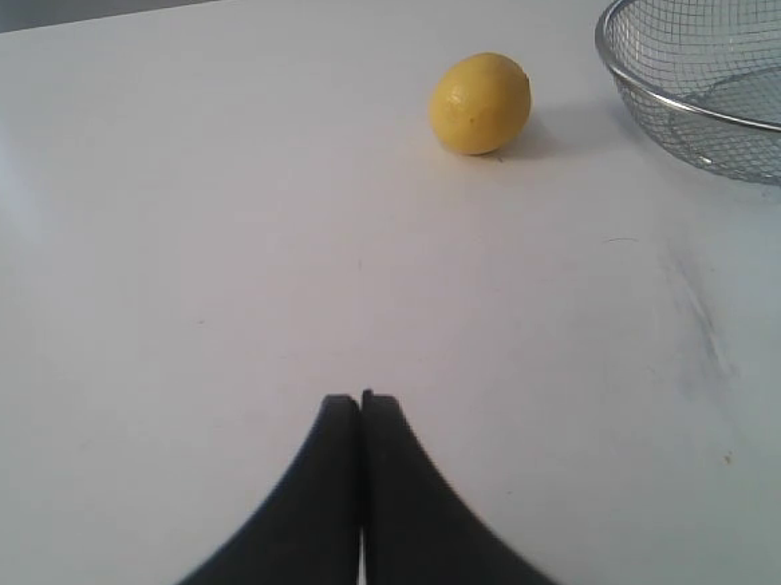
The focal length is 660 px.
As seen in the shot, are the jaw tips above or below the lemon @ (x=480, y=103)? Below
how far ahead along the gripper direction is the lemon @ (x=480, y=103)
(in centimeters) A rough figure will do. About 28 cm
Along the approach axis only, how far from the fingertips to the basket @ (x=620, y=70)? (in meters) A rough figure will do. About 0.28 m
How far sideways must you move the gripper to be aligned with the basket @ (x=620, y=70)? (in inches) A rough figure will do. Right by 6 in
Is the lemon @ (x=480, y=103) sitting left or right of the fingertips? Right
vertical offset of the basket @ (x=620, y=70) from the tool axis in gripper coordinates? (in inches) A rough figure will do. Up by 2 in
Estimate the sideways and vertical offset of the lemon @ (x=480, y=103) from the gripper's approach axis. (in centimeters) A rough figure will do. Right by 7 cm, up by 3 cm
